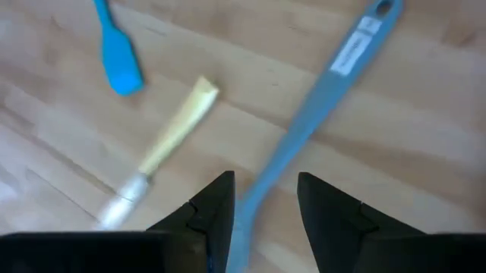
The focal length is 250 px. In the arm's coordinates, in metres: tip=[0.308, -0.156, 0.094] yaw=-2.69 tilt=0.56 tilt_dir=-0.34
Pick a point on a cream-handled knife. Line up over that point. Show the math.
Cream-handled knife: pixel (171, 140)
Going straight down, the gripper lands at: (304, 167)
Gap right in the image ≈ -0.113 m
Gap up in the image ≈ 0.022 m
Image right, in the arm's axes = (cos(yaw), sin(yaw)) = (cos(-2.69), sin(-2.69)) = (-0.900, -0.436)
Image up, in the arm's axes = (-sin(yaw), cos(yaw)) = (0.436, -0.900)
Move = gap right × image right + gap up × image up = -0.113 × (-0.900, -0.436) + 0.022 × (0.436, -0.900) = (0.111, 0.029) m
New position = tip + move = (0.308, -0.156) + (0.111, 0.029) = (0.419, -0.127) m
Length of the move = √(0.111² + 0.029²) = 0.115 m
Lined up before the move (within 0.02 m)? 0.115 ≥ 0.02, so no
